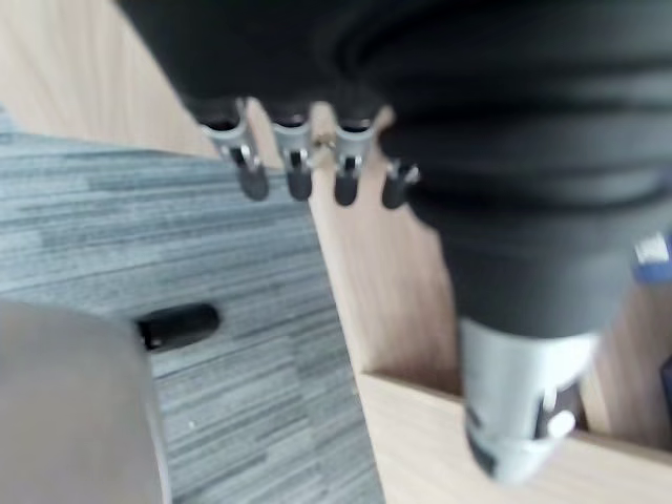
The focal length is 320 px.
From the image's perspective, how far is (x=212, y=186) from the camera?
1.931 feet

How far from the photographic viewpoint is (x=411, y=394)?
0.49 m

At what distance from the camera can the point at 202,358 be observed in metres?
0.54

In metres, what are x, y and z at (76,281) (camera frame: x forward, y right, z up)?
(0.475, -0.401, -0.034)

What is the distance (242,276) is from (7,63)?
389 mm

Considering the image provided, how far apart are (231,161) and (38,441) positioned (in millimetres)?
119

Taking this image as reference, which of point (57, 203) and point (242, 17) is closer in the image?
point (242, 17)

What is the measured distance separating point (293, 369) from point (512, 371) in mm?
602

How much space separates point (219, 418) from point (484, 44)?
2.040ft

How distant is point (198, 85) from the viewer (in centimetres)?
7.2

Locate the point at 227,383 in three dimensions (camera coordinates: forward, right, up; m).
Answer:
(0.550, -0.203, -0.215)

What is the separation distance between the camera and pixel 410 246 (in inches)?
27.60

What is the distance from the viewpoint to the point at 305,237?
66.0 cm

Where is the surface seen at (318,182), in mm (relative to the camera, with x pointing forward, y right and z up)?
(634, -52, 155)

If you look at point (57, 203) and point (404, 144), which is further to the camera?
point (57, 203)

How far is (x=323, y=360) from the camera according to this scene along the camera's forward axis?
0.64 meters

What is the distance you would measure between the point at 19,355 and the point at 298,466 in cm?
59.0

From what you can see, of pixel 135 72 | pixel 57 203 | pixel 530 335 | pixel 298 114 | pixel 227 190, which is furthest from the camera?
pixel 227 190

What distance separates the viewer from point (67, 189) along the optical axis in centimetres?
48.7

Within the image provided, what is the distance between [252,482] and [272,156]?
0.56 m

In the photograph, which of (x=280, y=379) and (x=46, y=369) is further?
(x=280, y=379)

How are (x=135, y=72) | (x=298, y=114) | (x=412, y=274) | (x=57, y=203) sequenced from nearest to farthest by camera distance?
(x=298, y=114) → (x=135, y=72) → (x=57, y=203) → (x=412, y=274)

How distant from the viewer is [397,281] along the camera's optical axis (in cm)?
67.2
